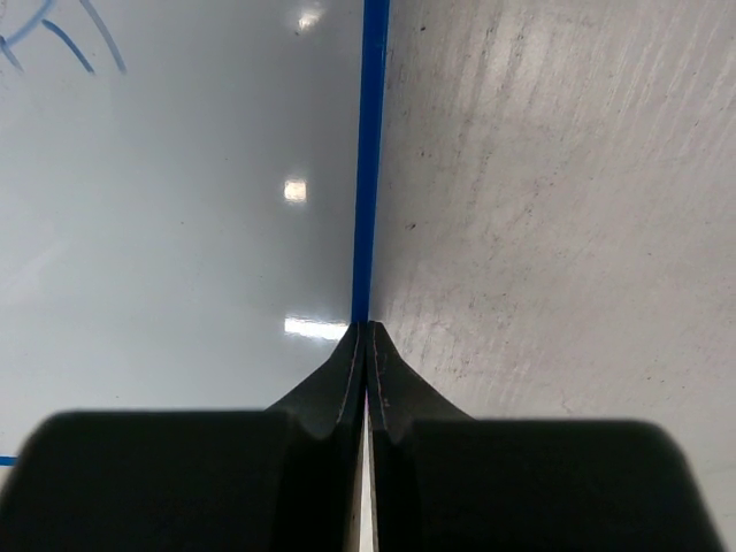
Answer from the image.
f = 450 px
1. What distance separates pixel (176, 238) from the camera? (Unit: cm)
Depth: 14 cm.
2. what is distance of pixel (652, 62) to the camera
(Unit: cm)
Depth: 11 cm.
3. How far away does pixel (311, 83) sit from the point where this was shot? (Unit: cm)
It's roughly 11 cm from the lens.
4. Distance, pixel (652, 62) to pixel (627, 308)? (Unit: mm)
They're about 76 mm apart.
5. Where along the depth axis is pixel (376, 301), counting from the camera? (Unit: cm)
15 cm, roughly.
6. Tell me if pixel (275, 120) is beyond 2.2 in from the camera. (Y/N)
Y
